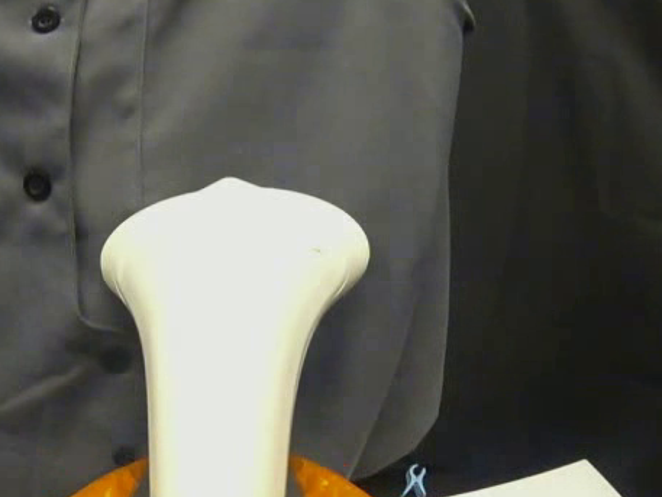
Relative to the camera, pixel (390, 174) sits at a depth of 246 millimetres.
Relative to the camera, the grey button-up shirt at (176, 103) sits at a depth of 218 millimetres.
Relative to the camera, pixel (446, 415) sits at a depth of 1137 millimetres.
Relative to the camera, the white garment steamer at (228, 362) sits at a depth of 123 millimetres.
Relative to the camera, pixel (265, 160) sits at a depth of 235 millimetres.
